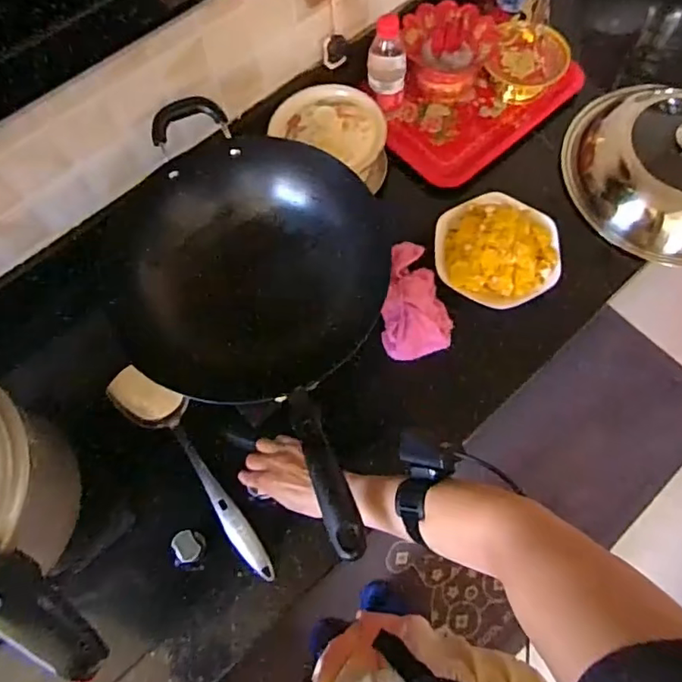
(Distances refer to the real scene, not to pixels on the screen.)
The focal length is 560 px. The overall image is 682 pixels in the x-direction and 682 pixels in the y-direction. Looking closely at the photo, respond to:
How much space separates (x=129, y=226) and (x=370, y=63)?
18.20 inches

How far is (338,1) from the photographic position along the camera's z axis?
0.861 meters

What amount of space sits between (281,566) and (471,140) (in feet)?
2.557

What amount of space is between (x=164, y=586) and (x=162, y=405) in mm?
237

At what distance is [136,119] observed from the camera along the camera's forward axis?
772mm

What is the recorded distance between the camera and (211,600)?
28.58 inches

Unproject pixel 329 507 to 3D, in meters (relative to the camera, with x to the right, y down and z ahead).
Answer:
(-0.011, 0.167, 0.560)

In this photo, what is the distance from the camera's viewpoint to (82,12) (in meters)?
0.496

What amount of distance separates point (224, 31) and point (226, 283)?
1.099ft

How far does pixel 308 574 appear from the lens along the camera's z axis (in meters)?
0.734

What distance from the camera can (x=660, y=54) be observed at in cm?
135.0

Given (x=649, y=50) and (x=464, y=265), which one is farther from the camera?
(x=649, y=50)

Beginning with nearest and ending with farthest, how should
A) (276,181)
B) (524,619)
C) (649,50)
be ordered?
(524,619)
(276,181)
(649,50)

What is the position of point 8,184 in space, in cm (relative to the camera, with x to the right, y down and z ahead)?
(-40.9, -19.3, 71.4)

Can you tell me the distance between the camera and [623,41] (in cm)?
136.8

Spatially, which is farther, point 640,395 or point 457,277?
point 640,395

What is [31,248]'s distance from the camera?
0.817 m

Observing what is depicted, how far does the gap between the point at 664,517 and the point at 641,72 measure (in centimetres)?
118.3

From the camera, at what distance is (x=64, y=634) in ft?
1.639

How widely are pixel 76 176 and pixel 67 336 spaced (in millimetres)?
217

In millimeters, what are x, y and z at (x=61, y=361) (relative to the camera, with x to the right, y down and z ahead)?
(-377, 29, 777)

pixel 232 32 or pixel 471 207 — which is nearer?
pixel 232 32

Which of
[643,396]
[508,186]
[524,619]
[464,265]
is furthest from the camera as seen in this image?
[643,396]
